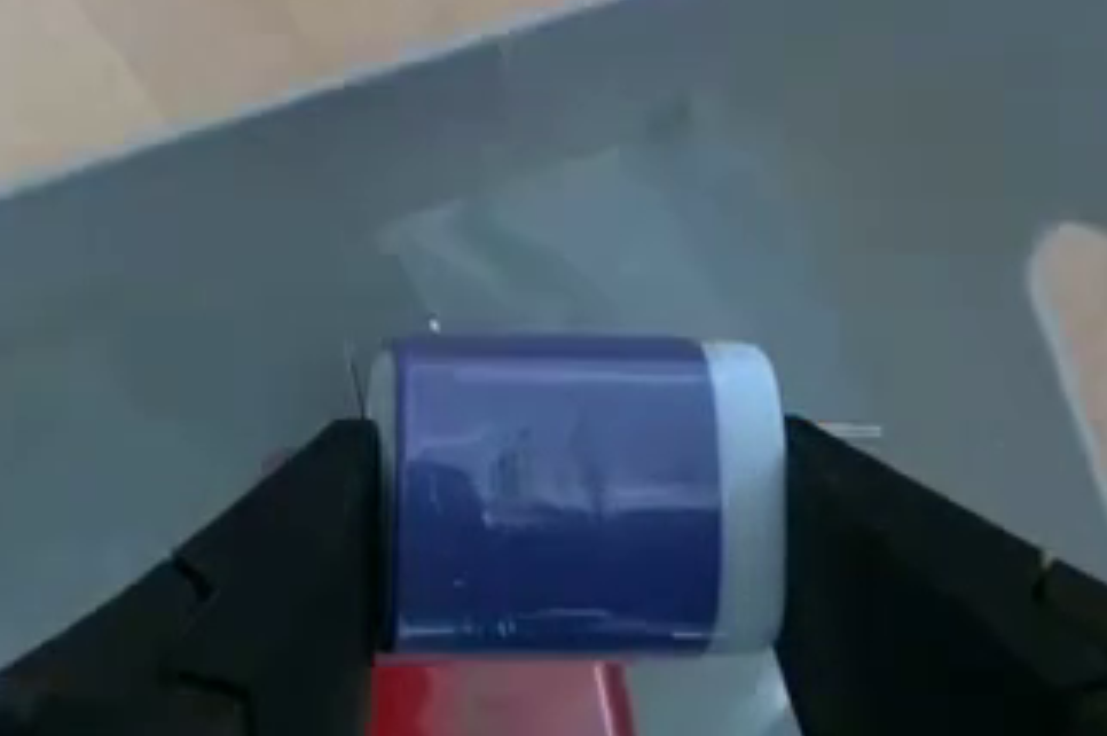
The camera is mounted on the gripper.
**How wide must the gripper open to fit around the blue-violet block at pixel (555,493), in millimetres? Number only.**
33

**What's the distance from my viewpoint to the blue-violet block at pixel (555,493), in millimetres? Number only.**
91

